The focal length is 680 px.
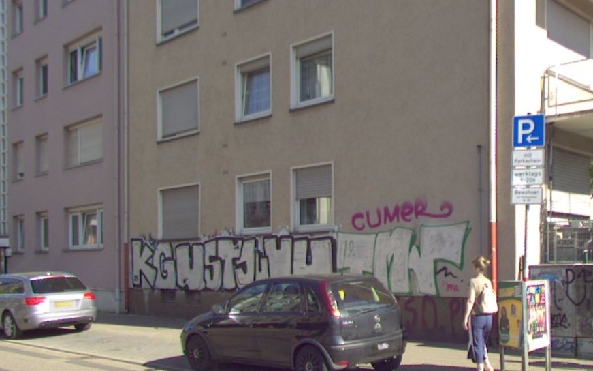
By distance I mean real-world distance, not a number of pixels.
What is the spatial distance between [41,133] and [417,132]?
17588 millimetres

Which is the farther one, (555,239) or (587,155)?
(587,155)

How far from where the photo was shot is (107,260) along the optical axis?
22.1m

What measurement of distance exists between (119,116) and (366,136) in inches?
410

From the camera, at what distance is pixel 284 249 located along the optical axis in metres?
15.8

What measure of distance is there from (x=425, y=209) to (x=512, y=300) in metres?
4.22

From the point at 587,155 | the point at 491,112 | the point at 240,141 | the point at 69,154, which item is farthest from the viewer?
the point at 69,154

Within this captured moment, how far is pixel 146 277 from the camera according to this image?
20239 mm

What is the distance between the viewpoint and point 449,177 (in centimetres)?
1241

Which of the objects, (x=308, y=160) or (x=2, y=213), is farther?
(x=2, y=213)

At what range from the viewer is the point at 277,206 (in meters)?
16.1

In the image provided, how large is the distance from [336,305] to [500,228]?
4299mm

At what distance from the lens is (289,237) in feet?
51.7

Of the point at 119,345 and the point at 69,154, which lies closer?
the point at 119,345

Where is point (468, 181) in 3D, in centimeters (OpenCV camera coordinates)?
(311, -9, 1206)

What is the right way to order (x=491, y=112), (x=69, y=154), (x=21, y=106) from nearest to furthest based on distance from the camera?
(x=491, y=112), (x=69, y=154), (x=21, y=106)

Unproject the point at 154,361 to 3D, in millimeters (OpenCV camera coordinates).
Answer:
(-2413, 2932, 11742)

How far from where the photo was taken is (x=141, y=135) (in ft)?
68.8

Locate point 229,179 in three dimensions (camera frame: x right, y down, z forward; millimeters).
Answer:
(-1647, -125, 17559)

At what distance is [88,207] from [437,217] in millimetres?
14338

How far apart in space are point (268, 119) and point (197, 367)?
7.53 m

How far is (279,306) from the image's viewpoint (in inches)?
420

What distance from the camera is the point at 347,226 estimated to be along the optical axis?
1430cm
